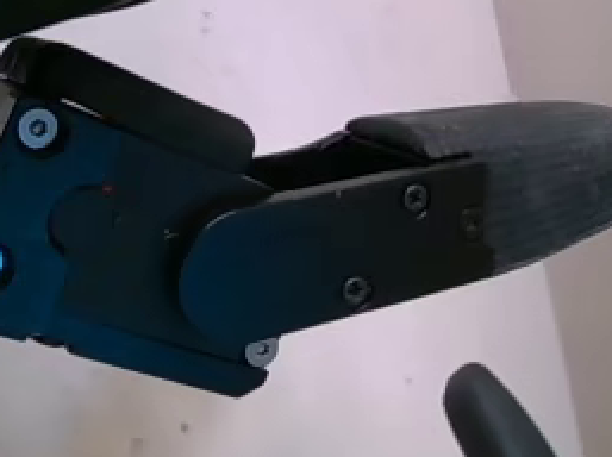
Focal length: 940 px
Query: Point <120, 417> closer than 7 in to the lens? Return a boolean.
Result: false
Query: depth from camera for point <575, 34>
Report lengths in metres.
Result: 0.576 m, roughly.
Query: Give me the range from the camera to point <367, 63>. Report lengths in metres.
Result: The camera is 0.415 m from point <367, 63>.
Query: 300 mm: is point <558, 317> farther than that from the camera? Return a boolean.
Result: true
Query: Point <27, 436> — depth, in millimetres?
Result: Somewhere near 229 mm.
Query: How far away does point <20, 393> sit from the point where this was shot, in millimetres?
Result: The camera is 227 mm from point <20, 393>.
